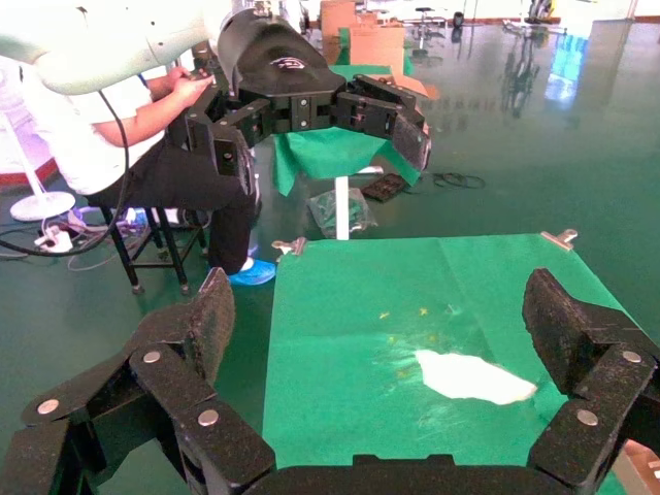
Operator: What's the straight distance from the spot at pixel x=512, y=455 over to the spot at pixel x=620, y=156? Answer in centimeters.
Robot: I get 258.5 centimeters.
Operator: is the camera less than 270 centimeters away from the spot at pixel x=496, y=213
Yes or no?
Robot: Yes
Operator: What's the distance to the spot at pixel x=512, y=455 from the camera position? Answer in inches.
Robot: Looks like 21.0 inches.
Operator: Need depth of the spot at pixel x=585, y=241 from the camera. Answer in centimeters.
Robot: The spot at pixel x=585, y=241 sits about 186.7 centimeters away.
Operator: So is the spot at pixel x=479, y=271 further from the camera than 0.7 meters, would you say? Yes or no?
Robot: Yes
